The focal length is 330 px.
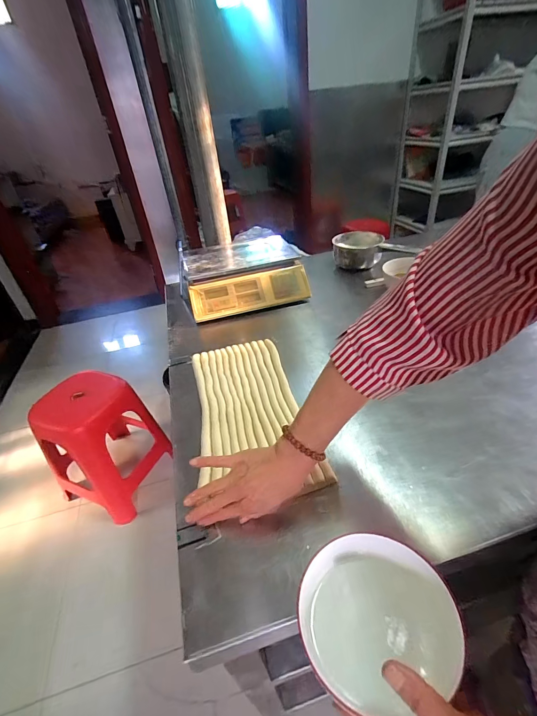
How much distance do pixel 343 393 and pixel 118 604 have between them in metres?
1.27

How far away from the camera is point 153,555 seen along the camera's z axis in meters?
1.25

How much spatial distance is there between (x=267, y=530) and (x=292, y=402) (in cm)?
23.4

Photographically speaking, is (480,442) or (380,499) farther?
(480,442)

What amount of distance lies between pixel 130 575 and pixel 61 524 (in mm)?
411

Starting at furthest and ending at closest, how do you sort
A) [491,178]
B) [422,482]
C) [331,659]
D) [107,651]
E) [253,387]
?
[491,178]
[107,651]
[253,387]
[422,482]
[331,659]

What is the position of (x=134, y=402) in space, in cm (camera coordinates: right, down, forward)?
(-53.8, 18.1, 133.9)

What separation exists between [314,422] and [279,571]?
19.3 centimetres

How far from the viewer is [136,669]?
0.98 metres

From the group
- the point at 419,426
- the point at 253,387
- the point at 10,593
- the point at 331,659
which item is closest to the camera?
the point at 331,659

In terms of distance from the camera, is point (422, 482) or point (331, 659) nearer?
point (331, 659)

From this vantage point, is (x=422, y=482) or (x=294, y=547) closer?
(x=294, y=547)

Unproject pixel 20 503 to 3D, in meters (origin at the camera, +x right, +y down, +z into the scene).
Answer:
(-1.082, 0.634, 1.455)

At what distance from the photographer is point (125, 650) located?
1.03m

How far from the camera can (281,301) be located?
0.96 m

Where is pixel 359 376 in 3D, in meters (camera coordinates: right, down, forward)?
(0.101, 0.020, 0.368)

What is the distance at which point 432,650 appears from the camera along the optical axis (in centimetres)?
29.1

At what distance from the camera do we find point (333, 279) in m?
1.12

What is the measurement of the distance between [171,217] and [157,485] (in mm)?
1970

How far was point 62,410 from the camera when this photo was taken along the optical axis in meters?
1.23

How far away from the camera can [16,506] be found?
1446 mm

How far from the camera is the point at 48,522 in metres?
1.40

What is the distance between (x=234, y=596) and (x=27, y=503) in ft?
4.95
